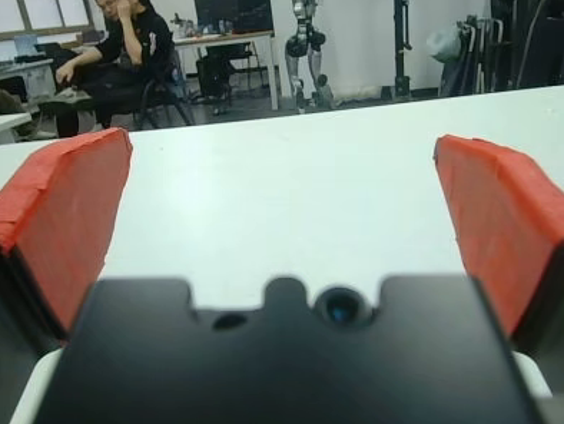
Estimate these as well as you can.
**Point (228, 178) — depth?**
49.5cm

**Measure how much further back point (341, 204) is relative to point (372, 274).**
10.7cm

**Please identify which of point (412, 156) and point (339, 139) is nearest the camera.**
point (412, 156)

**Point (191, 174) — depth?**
52.6cm

